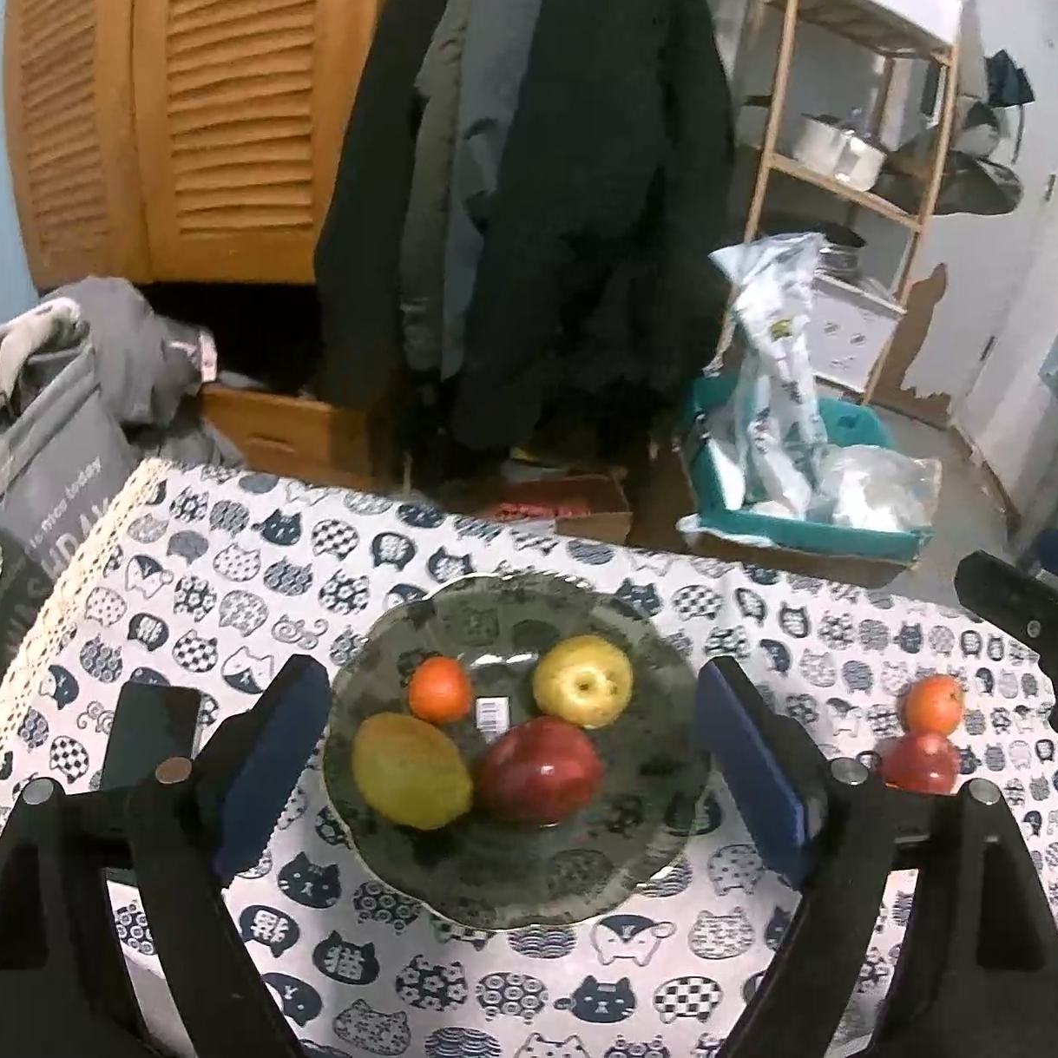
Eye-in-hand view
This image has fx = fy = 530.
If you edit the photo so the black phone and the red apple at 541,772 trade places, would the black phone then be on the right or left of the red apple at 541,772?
right
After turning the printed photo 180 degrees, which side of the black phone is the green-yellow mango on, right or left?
left
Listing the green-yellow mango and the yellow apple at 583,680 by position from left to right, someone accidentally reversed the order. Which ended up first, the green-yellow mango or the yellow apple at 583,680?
the yellow apple
